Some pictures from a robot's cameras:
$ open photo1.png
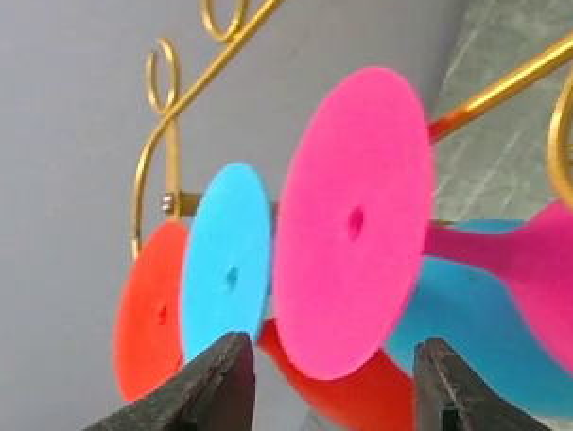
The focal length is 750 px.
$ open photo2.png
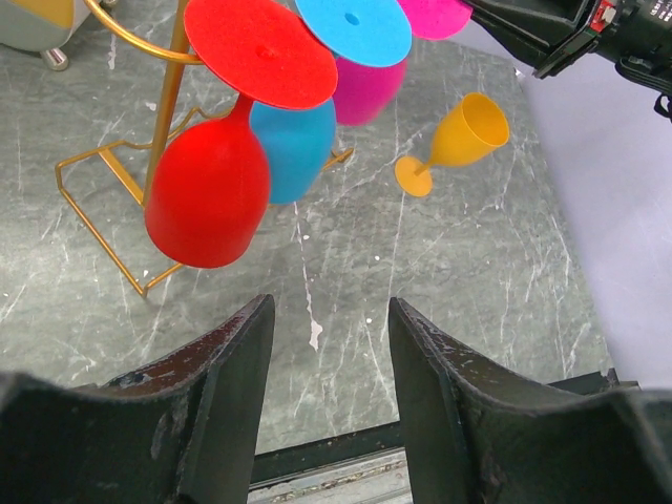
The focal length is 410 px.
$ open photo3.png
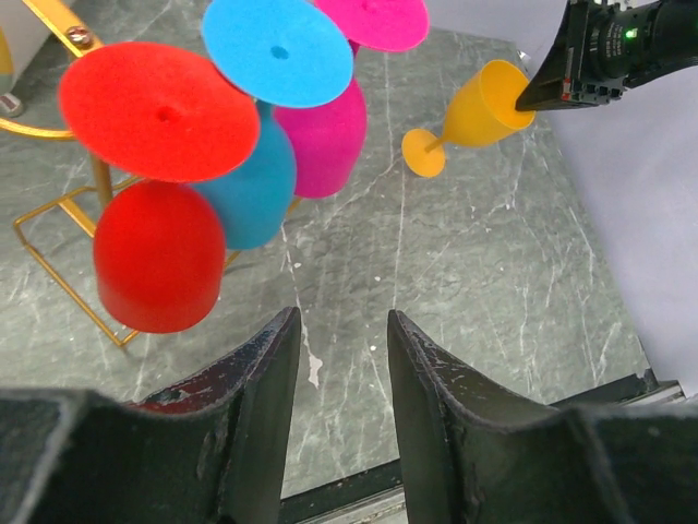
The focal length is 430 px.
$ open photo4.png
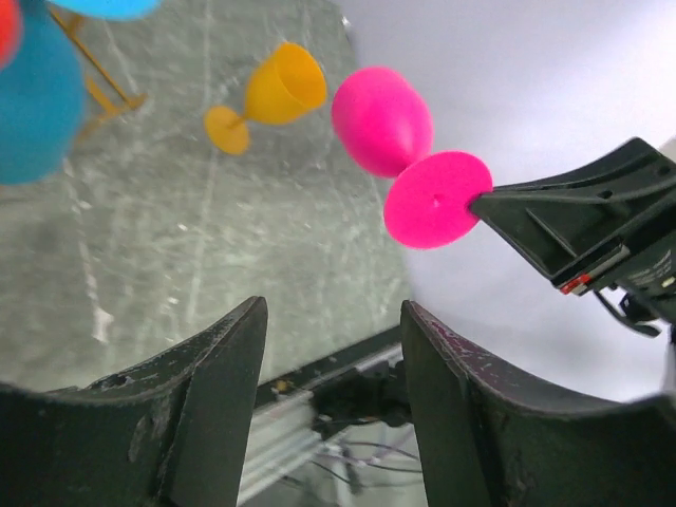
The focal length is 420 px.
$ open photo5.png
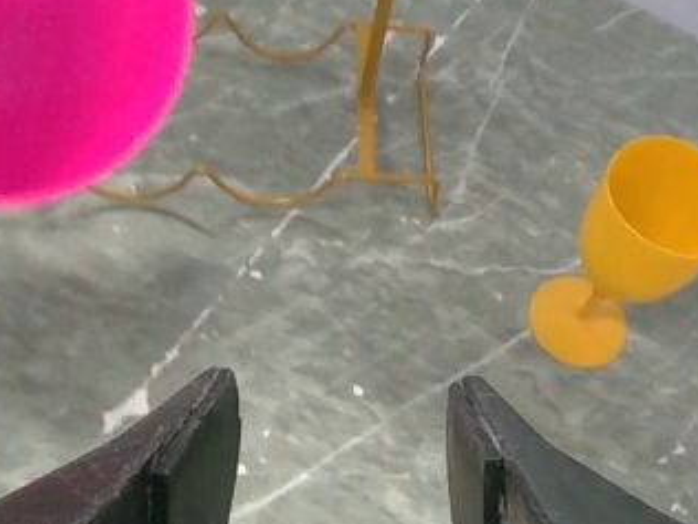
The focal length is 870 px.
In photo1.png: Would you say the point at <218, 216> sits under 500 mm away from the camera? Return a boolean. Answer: True
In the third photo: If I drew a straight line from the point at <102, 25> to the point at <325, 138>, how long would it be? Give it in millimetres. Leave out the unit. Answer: 437
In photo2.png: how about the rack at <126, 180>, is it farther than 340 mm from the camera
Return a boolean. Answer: True
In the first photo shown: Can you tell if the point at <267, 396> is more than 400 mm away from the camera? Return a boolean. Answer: True
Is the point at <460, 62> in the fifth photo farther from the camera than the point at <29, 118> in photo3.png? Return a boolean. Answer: True
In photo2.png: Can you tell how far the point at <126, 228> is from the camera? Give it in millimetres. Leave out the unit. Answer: 461
